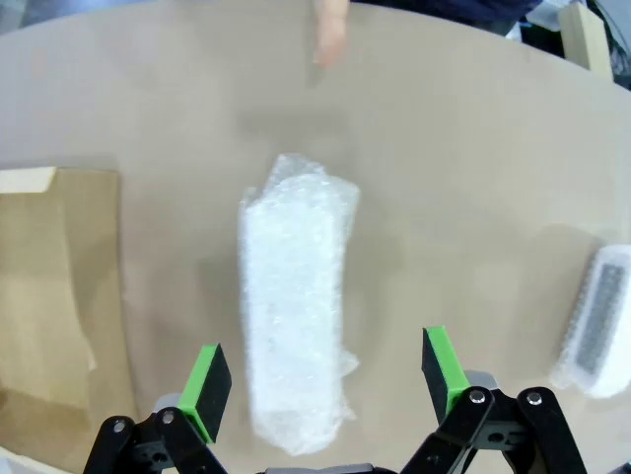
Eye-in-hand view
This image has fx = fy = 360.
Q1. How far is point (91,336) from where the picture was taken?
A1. 8.3 in

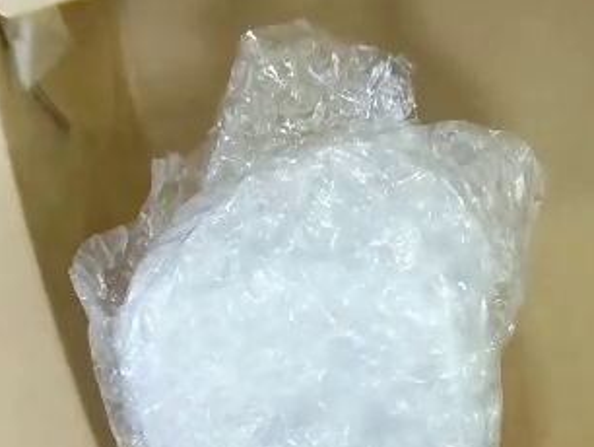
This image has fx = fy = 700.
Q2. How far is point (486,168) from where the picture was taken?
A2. 3.9 in

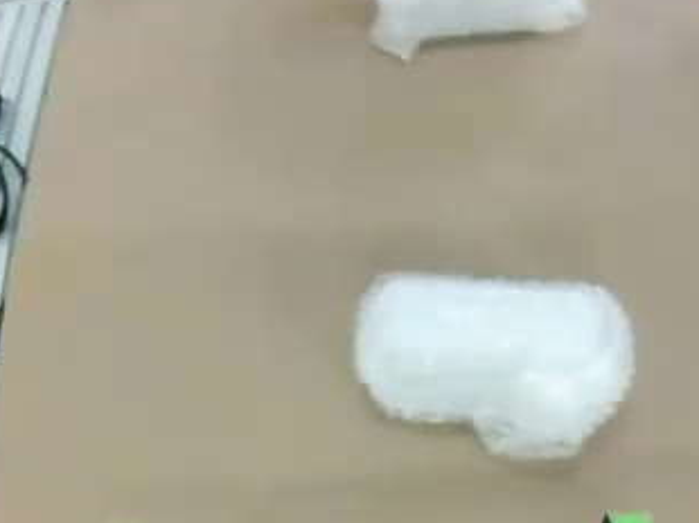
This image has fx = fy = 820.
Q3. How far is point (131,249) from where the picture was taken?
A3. 23.0 in

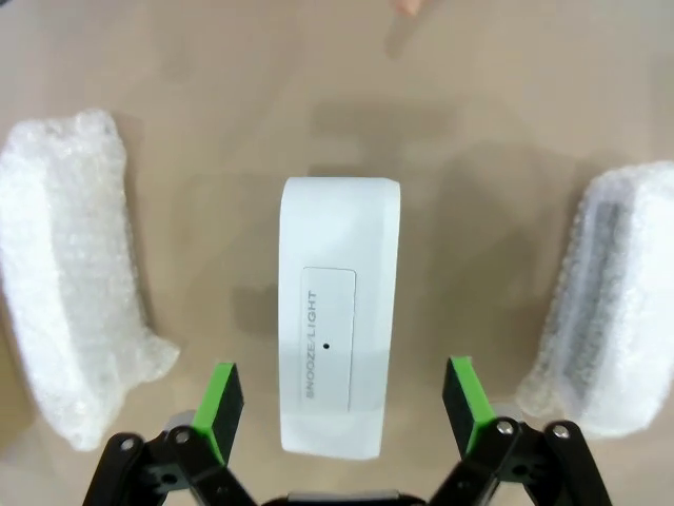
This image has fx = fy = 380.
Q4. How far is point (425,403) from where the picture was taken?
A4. 9.3 in

